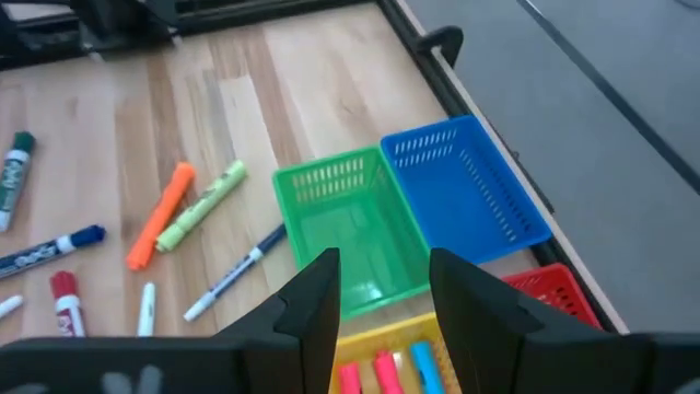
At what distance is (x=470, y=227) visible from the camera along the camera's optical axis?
380 mm

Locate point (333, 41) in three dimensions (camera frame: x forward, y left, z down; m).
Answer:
(0.519, 0.026, -0.231)

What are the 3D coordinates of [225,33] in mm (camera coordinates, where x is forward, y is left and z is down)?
(518, 184, -243)

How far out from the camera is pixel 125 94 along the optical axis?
45.5cm

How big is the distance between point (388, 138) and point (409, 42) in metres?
0.217

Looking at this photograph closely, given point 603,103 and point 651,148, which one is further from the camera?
point 603,103

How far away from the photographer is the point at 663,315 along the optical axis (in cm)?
118.9

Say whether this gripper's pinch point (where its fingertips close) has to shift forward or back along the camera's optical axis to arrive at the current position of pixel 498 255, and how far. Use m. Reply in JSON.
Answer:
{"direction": "forward", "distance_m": 0.201}

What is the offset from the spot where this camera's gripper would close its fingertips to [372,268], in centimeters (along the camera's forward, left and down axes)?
(24.7, -1.1, 5.1)

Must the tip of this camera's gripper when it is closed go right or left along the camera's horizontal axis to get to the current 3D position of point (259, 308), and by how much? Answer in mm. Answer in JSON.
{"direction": "left", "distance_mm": 28}

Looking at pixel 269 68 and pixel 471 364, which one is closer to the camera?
pixel 471 364

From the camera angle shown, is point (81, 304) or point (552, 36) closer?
point (81, 304)

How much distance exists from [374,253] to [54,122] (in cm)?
42.0

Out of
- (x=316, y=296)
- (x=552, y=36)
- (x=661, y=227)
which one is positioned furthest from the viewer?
(x=552, y=36)

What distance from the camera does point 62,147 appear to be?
0.412m

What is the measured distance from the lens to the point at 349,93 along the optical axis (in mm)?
470

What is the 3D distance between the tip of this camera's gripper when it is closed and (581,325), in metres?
0.057

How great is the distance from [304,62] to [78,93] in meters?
0.295

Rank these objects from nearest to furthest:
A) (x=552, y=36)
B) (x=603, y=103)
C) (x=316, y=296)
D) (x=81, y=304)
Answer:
(x=316, y=296) < (x=81, y=304) < (x=603, y=103) < (x=552, y=36)

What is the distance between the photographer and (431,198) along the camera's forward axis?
396 mm

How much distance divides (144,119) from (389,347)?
0.390 m

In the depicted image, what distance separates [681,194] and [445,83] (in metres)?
1.562

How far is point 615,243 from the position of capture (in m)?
1.316

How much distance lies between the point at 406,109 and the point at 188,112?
0.277 m

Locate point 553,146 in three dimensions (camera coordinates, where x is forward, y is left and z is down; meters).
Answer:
(1.531, -0.882, -0.229)

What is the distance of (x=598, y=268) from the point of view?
49.82 inches

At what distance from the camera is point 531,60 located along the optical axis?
178.5cm
